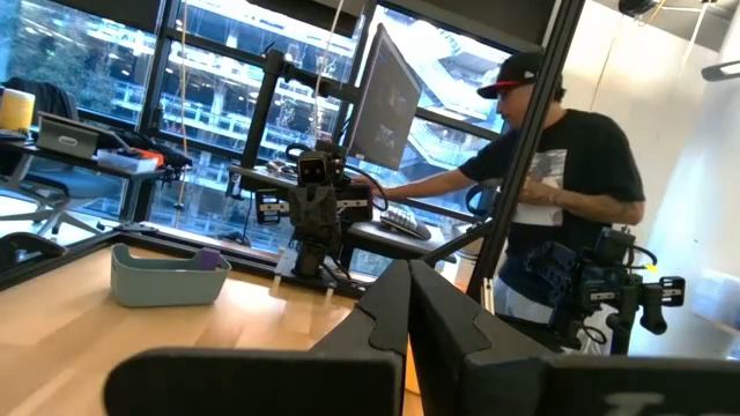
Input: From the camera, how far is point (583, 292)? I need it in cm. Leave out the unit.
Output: 81
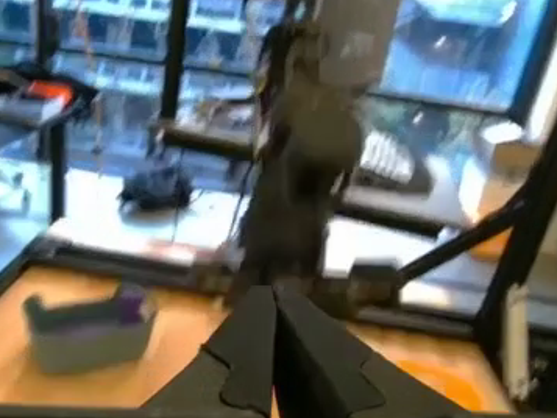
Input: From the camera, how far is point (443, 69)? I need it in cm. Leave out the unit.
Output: 343
